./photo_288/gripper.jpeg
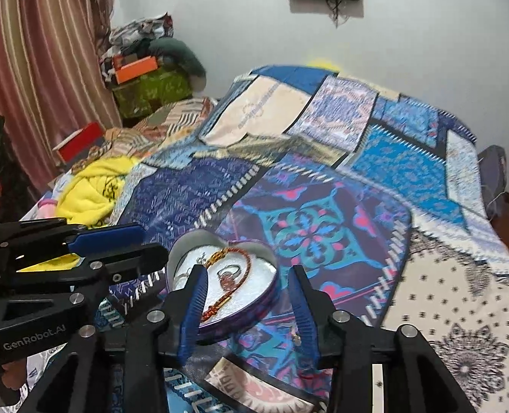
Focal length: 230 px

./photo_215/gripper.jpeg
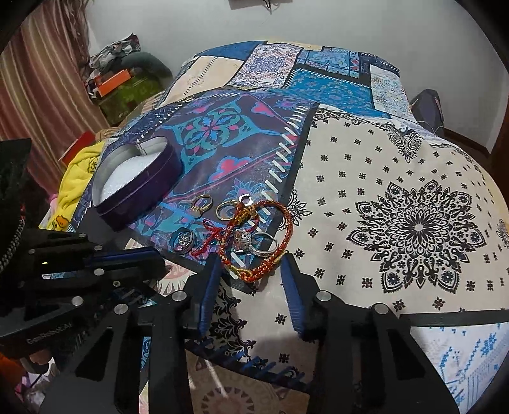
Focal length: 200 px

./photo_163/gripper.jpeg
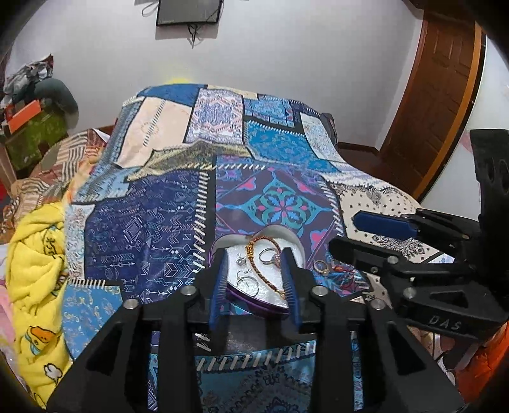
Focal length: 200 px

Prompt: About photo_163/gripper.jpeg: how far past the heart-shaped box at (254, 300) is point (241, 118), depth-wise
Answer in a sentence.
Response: The gap is 44.2 cm.

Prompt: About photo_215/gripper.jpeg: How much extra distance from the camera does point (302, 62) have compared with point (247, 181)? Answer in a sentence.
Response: Point (302, 62) is farther by 27.3 cm.

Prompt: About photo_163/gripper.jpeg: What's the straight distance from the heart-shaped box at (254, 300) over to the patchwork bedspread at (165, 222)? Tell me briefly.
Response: Looks like 14.2 cm.

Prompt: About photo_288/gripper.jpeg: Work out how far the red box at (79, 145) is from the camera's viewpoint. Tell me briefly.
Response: Approximately 93.4 cm.

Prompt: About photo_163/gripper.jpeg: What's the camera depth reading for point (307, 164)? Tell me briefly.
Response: Maybe 49.5 cm.

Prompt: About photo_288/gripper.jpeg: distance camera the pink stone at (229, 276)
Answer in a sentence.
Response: It's roughly 19.1 cm from the lens.

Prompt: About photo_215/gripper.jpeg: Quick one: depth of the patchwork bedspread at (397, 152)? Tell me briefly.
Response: About 14.7 cm from the camera.

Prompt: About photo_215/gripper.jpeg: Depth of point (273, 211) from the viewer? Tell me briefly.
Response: 15.8 cm or so.

